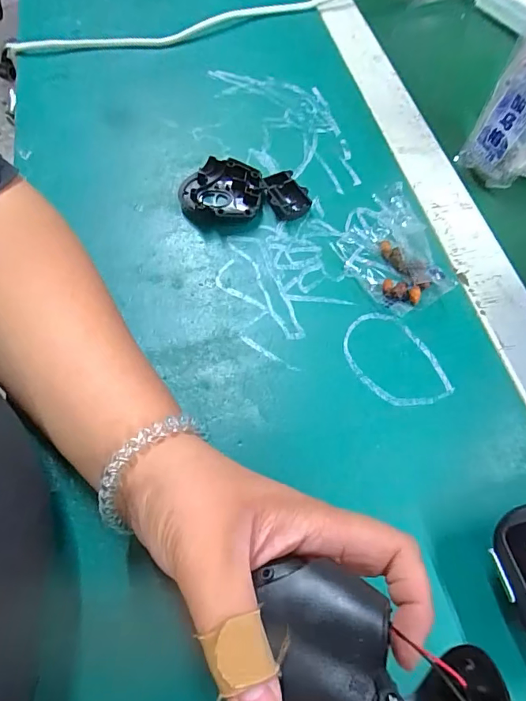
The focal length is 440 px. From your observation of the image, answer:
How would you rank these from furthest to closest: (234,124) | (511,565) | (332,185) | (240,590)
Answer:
1. (234,124)
2. (332,185)
3. (511,565)
4. (240,590)

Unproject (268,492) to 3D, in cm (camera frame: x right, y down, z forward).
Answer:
(0.2, 5.8, 18.3)

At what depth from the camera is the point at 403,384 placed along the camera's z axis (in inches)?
10.54

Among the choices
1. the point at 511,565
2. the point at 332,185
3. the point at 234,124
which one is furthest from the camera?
the point at 234,124

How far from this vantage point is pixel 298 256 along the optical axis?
0.312 metres

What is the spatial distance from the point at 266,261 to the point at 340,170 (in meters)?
0.105

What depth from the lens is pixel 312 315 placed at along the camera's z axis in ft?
0.954

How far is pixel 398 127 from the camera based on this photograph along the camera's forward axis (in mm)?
374

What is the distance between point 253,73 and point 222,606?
0.421m

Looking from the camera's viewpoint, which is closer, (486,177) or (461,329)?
(461,329)

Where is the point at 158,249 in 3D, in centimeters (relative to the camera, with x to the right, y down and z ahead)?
(-7.5, -7.3, 31.8)

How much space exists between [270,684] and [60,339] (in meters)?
0.167

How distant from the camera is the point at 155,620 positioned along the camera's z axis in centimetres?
22.0

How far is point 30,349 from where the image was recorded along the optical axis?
0.690 ft

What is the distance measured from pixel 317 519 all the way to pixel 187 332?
0.151 meters

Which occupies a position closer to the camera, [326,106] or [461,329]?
[461,329]

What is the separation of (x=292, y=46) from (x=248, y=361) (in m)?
0.322

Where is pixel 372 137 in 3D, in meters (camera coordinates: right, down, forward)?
(0.091, -0.177, 0.368)

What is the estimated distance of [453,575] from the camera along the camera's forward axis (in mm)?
227

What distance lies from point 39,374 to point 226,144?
244 mm

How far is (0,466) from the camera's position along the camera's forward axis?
0.186m

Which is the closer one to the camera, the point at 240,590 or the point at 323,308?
the point at 240,590

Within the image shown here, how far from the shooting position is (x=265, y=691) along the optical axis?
136mm
